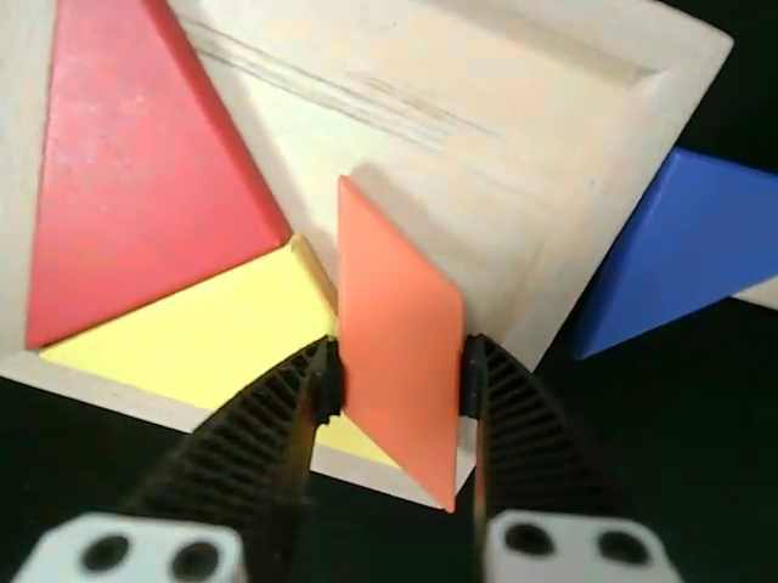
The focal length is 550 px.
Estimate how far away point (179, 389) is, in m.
0.131
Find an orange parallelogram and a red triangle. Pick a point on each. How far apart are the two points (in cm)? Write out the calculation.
Orange parallelogram: at (395, 305), depth ≈ 11.6 cm
Red triangle: at (135, 182), depth ≈ 10.9 cm
Gap across the image ≈ 5.7 cm
Depth gap = 11.6 − 10.9 = 0.7 cm
Distance = √(gap across the image² + depth gap²) = √(5.7² + 0.7²) = 5.7 cm
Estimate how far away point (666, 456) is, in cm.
14.5
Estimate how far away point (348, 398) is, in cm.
12.6
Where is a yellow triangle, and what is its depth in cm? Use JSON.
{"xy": [208, 334], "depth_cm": 12.4}
